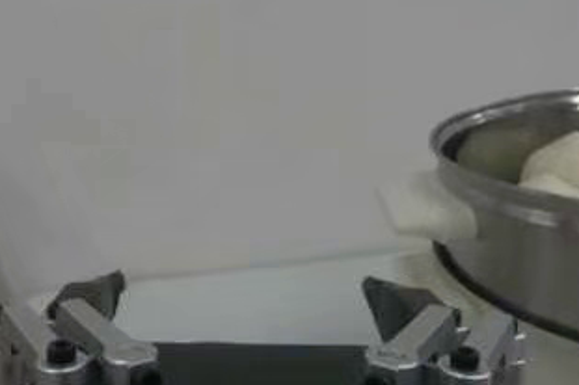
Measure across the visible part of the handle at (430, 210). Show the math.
Real size ~ 3.9 cm
Opposite edges: (393, 224), (458, 200)
Apparent size = sqrt((458 - 393)**2 + (224 - 200)**2) = 69 px
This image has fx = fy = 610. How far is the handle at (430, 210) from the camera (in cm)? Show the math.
Depth = focal length * real size / apparent size = 610 * 3.9 / 69 = 34.5 cm
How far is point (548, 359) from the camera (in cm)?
31.1
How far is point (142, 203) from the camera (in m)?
0.744
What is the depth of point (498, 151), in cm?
46.7
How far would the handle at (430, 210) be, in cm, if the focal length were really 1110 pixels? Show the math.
Depth = focal length * real size / apparent size = 1110 * 3.9 / 69 = 62.7 cm
